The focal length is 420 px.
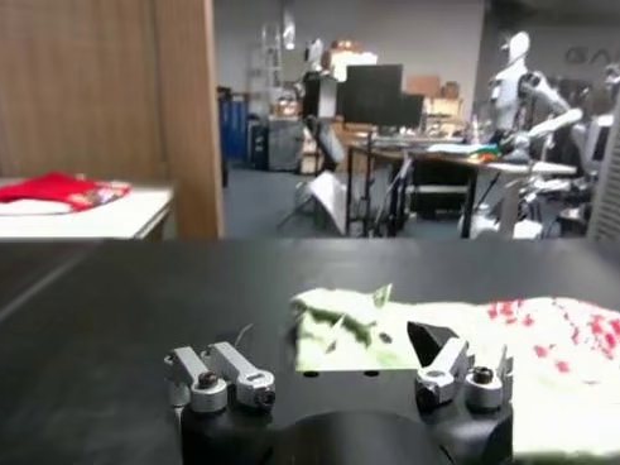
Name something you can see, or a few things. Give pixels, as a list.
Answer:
- shirt [543,365]

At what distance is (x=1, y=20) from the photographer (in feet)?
3.940

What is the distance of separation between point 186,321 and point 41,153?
3.936ft

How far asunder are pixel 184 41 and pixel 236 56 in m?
7.118

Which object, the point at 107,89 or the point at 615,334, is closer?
the point at 615,334

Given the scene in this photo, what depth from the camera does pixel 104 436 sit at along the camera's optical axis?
0.280 meters

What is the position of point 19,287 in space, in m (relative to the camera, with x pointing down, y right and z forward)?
(0.066, -0.351, 0.502)

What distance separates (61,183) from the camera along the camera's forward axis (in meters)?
0.971

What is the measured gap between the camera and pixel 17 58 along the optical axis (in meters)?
1.237

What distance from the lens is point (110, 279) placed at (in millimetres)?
529

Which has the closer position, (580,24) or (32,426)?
(32,426)

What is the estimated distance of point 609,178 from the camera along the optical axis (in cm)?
146.1

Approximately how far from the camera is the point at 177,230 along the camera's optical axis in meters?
1.281

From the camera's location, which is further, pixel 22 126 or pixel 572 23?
pixel 572 23

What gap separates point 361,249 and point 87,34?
3.844ft

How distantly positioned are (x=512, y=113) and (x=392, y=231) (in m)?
1.230

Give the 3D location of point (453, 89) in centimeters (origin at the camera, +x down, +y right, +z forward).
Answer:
(-249.0, 250.8, 715.5)

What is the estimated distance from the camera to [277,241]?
0.685m
